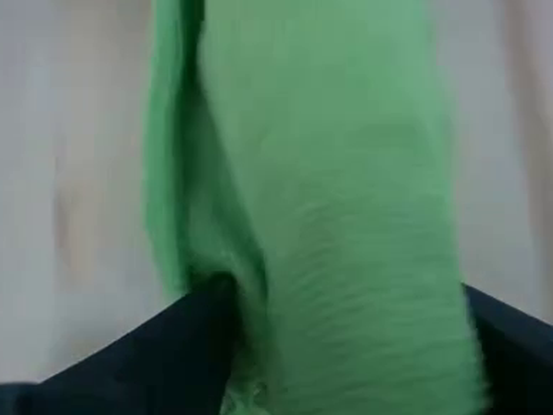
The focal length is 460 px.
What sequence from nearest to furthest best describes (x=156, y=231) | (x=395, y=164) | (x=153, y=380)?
(x=153, y=380), (x=395, y=164), (x=156, y=231)

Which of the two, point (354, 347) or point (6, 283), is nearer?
point (354, 347)

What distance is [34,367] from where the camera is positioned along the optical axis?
118mm

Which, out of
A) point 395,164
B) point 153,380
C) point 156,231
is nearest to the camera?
point 153,380

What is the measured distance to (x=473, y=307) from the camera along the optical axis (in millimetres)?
82

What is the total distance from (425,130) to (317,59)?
0.03 meters

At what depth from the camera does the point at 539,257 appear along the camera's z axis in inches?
4.70

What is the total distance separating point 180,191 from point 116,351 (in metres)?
0.06

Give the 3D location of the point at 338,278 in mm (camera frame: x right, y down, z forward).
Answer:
(11, 12, 80)

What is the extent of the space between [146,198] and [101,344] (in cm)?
3.9

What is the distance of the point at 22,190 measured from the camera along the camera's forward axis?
0.13 m

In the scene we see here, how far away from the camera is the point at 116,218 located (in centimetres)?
12.4

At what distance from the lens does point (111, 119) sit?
0.13m

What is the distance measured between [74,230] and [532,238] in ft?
0.40

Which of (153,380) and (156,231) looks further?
(156,231)

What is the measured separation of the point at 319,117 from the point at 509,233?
67 millimetres

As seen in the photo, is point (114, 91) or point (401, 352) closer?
point (401, 352)

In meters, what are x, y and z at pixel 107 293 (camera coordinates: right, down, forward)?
(-0.044, 0.022, 0.121)

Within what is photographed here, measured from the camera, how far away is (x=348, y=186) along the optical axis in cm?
8.4

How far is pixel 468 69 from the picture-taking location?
0.13 m

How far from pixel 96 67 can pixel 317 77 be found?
74mm

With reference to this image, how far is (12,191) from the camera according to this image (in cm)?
12.7

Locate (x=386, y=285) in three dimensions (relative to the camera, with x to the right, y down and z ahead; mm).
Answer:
(19, 13, 78)
